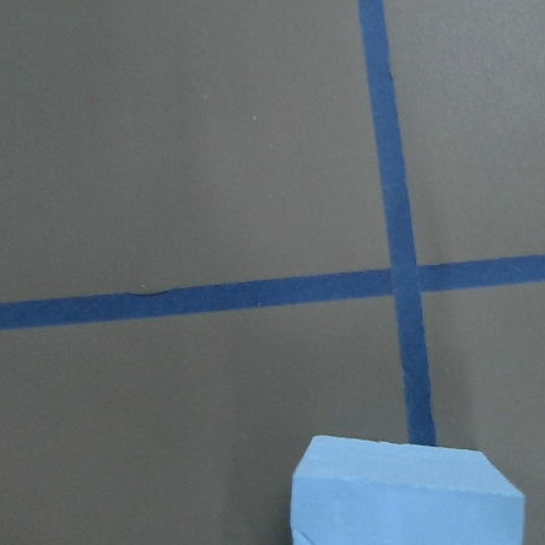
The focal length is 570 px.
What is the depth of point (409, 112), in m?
0.22
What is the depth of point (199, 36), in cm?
22.8
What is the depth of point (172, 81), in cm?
22.5
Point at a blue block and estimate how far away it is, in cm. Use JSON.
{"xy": [361, 492], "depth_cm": 13.6}
